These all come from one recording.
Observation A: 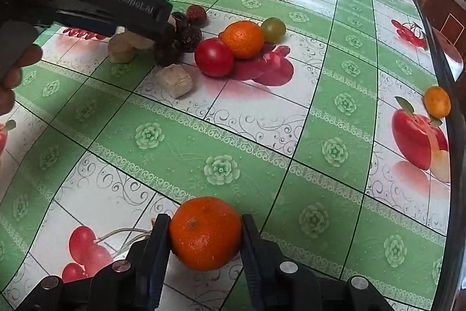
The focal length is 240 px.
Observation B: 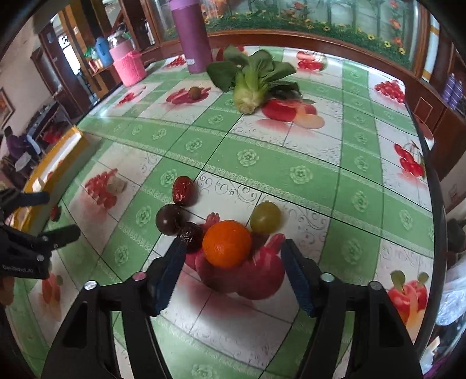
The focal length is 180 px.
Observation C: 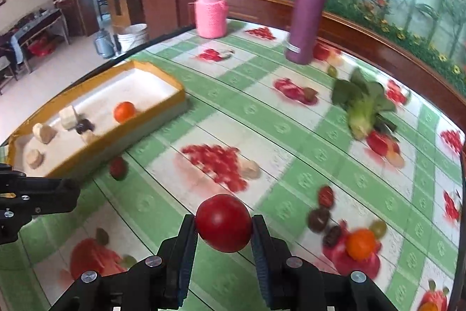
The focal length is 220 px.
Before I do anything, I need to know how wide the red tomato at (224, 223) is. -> 0.029 m
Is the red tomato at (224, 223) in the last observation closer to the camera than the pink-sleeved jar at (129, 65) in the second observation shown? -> Yes
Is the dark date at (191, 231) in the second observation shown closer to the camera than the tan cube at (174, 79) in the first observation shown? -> Yes
